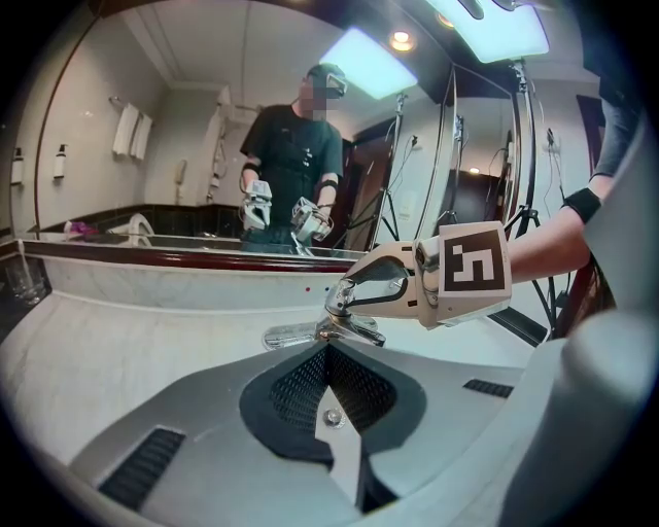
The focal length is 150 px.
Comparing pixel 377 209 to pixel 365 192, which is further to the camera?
pixel 365 192

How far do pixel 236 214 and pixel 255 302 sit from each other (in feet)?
6.38

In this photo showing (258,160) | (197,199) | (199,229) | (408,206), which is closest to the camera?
(258,160)

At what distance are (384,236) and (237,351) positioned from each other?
1.04m

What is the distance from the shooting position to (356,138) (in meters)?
1.57

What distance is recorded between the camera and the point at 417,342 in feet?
1.08

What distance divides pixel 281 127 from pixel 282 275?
31.49 inches

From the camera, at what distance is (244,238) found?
2.557ft

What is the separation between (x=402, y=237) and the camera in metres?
0.93

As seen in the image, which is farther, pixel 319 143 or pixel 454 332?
pixel 319 143

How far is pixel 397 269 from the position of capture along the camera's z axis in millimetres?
205

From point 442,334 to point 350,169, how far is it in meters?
1.87

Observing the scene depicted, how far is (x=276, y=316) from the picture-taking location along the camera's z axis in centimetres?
32.7

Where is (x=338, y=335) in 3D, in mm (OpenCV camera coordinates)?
(20, 123, 247)

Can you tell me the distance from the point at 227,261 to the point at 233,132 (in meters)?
2.15

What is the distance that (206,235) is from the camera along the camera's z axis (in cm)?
163.4

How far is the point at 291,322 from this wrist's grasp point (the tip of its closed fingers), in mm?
240

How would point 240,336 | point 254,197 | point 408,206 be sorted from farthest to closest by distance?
point 408,206, point 254,197, point 240,336

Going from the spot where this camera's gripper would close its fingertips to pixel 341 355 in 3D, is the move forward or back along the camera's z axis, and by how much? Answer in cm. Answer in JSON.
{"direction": "back", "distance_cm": 2.5}

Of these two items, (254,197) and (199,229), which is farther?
(199,229)

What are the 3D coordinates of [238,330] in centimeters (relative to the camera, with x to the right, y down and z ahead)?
(-16.9, 13.3, 26.0)

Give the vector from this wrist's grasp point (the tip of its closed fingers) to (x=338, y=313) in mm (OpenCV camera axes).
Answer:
(13, 39, 160)

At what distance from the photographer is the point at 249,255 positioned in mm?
286

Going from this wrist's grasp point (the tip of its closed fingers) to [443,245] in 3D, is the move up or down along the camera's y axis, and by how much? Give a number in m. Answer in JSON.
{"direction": "up", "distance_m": 0.069}

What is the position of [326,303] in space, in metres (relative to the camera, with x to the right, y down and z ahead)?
(0.001, 0.078, 0.287)

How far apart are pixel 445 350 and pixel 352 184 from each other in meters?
1.88

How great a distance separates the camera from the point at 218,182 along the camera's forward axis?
1546mm
